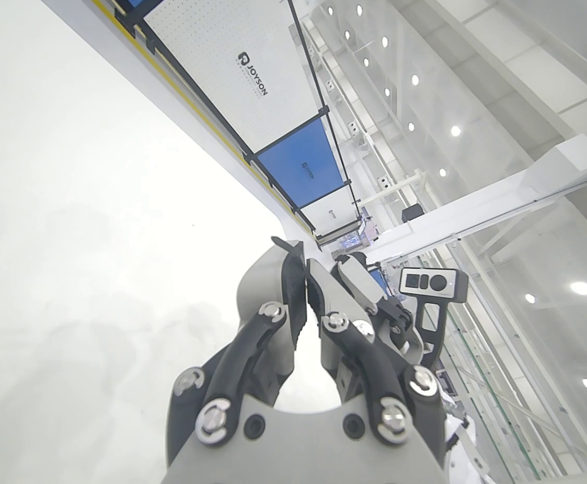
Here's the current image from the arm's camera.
> Which one is closer up, the surface at (x=508, y=457) or the surface at (x=244, y=75)?
surface at (x=244, y=75)
> Which object has the greater depth, the surface at (x=521, y=40) or the surface at (x=388, y=35)?
surface at (x=388, y=35)
> Which is at less depth: the surface at (x=100, y=1) or the surface at (x=357, y=153)?
surface at (x=100, y=1)
> What distance separates the surface at (x=492, y=348) from the camera, in feet? Digits only.
14.9
> How far would I have to move to get from the surface at (x=521, y=40) to the surface at (x=244, y=75) in a straight line, in feet? Digits only.
13.2
> What distance separates the surface at (x=492, y=348) from the surface at (x=357, y=153), in feet? Digits only.
17.3
